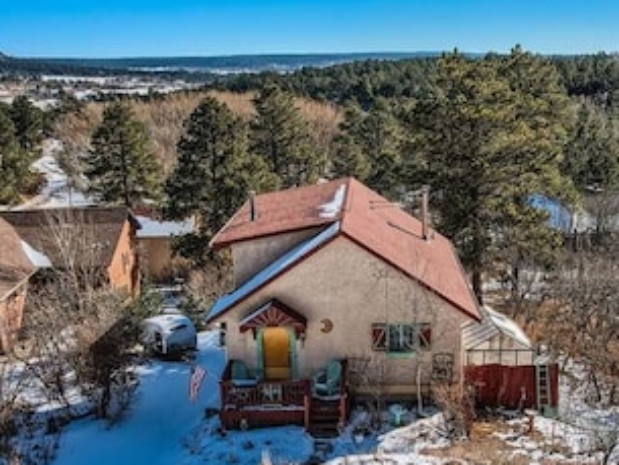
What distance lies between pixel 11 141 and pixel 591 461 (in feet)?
194

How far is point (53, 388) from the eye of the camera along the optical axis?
74.0ft

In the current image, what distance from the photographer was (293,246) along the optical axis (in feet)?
74.1

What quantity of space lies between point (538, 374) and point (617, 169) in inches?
1103

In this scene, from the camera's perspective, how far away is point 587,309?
85.6 feet

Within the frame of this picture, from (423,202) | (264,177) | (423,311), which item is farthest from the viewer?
(264,177)

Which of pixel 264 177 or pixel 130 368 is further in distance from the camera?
pixel 264 177

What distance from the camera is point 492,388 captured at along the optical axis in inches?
830

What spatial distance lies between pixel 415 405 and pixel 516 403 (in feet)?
9.36

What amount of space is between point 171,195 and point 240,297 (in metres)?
18.0

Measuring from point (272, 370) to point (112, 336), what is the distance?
461cm

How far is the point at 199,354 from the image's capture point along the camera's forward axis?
2641cm

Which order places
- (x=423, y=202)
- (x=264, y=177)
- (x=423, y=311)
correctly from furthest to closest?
(x=264, y=177), (x=423, y=202), (x=423, y=311)

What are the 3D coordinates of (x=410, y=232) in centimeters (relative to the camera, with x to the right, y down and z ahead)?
(334, 2, 2539)

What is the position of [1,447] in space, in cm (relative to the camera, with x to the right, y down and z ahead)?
(-792, 556, 2011)

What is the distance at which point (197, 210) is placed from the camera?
37.7 metres

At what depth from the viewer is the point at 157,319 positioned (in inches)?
1074

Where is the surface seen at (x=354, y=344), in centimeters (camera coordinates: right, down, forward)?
(124, 308, 2118)

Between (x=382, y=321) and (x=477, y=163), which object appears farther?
(x=477, y=163)

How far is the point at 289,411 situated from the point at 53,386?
7.25m

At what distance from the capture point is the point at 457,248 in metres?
28.3

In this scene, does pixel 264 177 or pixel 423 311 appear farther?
pixel 264 177

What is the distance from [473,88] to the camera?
2596 cm
